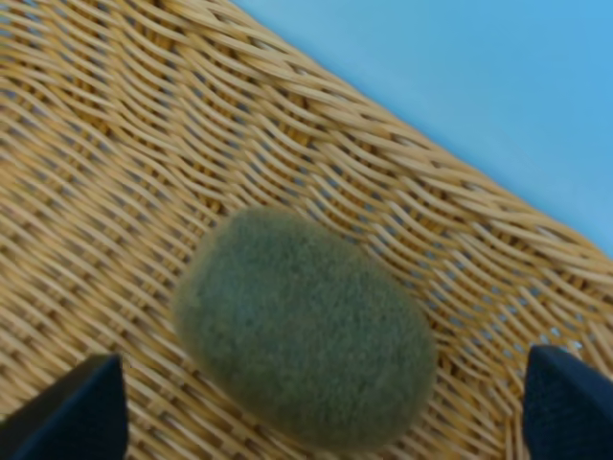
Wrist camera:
The fingertips would come level with the kiwi at pixel 306,326 after a forward move of 3.0 centimeters.
The lateral move that lines the hand up with the kiwi at pixel 306,326 is 0.4 centimeters to the left.
